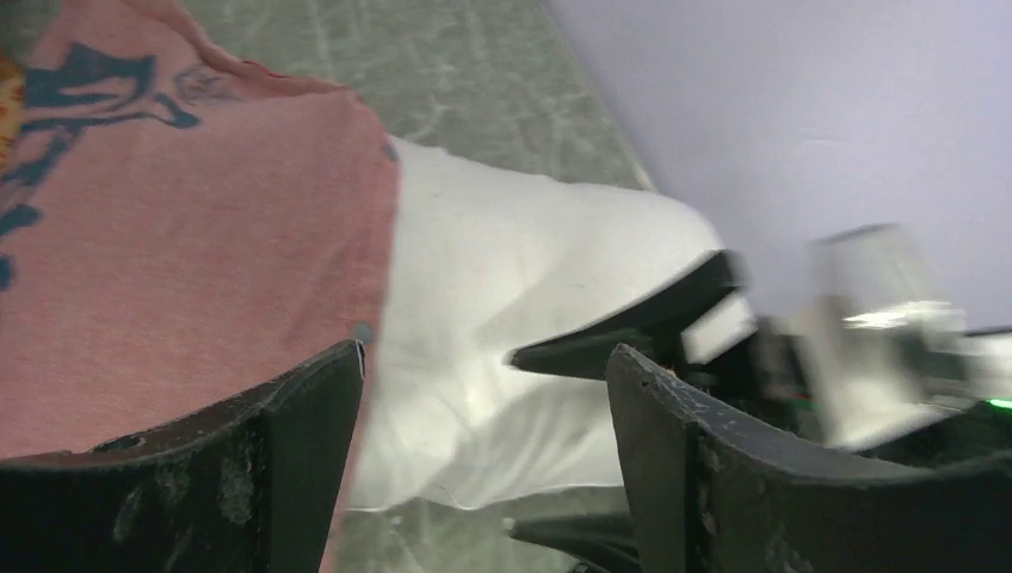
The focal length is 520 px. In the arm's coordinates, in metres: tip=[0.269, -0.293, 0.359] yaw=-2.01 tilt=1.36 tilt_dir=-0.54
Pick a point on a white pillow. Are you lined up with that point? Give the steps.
White pillow: pixel (529, 251)
Going straight down, the gripper lands at: (366, 432)
Offset right in the picture ≈ 0.097 m
Offset up in the picture ≈ 0.134 m
Picture right, in the arm's axes = (cos(yaw), sin(yaw)) = (cos(-2.01), sin(-2.01)) = (-0.425, -0.905)
Picture up, in the arm's axes = (-sin(yaw), cos(yaw)) = (0.905, -0.425)
Move = offset right * picture right + offset up * picture up = 0.097 * (-0.425, -0.905) + 0.134 * (0.905, -0.425) = (0.080, -0.145) m
New position = tip + move = (0.269, -0.293) + (0.080, -0.145) = (0.349, -0.438) m
Length of the move = sqrt(0.080^2 + (-0.145)^2) = 0.166 m
Lined up (within 0.02 m)? 0.166 >= 0.02, so no
